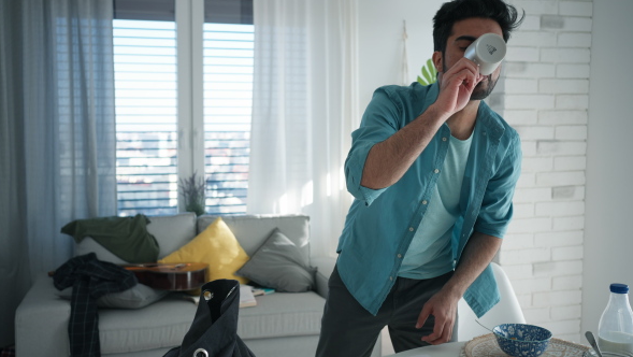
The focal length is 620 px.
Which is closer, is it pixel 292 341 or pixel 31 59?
pixel 292 341

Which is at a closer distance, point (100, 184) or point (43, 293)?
point (43, 293)

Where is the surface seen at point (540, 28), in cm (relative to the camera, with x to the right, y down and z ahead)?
(102, -69, 282)

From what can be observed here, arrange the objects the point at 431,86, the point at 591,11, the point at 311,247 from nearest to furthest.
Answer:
the point at 431,86 < the point at 591,11 < the point at 311,247

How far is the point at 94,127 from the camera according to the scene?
390 cm

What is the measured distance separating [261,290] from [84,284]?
940mm

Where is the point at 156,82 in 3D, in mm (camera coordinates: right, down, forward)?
(-1074, -645, 4125)

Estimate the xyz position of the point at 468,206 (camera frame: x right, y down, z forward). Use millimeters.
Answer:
(405, 76, 1644)

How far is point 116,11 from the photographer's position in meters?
4.03

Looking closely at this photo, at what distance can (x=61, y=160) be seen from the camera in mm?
3913

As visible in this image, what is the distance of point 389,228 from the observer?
5.30 feet

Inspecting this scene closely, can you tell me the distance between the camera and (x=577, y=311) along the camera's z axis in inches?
118

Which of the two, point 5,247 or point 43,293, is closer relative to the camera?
point 43,293

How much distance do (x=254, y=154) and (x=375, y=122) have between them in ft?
9.30

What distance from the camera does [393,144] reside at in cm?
126

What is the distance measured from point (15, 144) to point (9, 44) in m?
0.62

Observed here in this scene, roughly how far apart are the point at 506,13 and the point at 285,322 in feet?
6.80

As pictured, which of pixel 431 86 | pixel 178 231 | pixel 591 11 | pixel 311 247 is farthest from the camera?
pixel 311 247

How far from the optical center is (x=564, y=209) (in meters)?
2.91

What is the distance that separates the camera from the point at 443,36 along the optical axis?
1572mm

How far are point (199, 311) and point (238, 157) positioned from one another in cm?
318

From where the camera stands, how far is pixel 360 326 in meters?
1.68

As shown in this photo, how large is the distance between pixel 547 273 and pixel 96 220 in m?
2.51
